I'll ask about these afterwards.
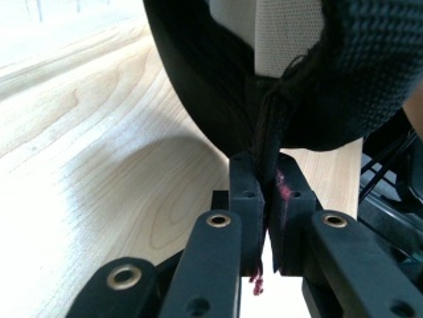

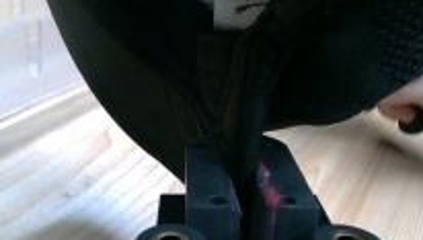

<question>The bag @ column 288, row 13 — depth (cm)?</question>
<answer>About 7.9 centimeters from the camera.</answer>
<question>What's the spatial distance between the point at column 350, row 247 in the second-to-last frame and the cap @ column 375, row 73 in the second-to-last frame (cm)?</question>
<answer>Somewhere around 4.5 centimeters.</answer>
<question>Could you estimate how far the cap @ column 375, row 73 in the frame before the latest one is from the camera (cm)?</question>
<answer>It's roughly 7.1 centimeters from the lens.</answer>
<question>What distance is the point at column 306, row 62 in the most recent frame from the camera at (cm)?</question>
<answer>About 8.8 centimeters.</answer>
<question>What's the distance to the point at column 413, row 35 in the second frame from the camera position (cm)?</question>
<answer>Depth: 8.2 centimeters.</answer>
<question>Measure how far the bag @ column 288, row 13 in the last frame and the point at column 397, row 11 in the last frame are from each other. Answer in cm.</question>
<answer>The distance is about 1.8 centimeters.</answer>
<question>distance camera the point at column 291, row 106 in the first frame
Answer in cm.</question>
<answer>8.1 centimeters from the camera.</answer>
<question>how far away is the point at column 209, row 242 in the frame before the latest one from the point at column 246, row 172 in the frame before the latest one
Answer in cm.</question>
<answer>roughly 3.5 centimeters</answer>
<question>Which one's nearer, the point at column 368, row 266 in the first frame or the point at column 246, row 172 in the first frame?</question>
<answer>The point at column 368, row 266 in the first frame is nearer.</answer>
